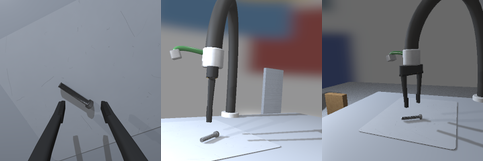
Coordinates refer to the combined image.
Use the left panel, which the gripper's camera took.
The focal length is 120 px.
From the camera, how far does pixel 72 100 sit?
0.814 ft

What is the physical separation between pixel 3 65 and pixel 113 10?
22.2 centimetres

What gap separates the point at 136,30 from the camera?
0.673ft

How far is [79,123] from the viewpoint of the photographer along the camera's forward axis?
10.53 inches

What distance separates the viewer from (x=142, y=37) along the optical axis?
0.209 metres

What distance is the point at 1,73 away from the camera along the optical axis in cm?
22.7

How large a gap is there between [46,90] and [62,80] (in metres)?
0.039

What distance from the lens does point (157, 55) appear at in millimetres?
220

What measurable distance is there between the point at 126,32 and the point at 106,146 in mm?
268

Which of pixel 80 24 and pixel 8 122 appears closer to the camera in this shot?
pixel 80 24

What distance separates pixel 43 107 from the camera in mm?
253

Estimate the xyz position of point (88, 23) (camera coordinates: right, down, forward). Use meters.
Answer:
(0.013, -0.098, 0.200)

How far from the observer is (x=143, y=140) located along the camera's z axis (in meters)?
0.289

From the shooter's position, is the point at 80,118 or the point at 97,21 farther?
the point at 80,118

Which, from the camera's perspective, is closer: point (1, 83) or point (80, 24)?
point (80, 24)

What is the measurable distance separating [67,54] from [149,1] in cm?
16.1

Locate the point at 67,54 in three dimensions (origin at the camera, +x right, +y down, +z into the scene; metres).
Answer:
(-0.024, -0.049, 0.217)
